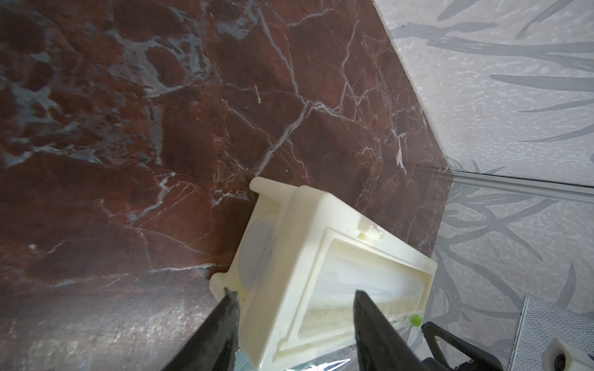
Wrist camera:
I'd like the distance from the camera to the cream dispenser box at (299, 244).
Roughly 106 millimetres.

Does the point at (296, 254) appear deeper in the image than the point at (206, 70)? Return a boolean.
False

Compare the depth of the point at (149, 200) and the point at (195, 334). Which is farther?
The point at (149, 200).

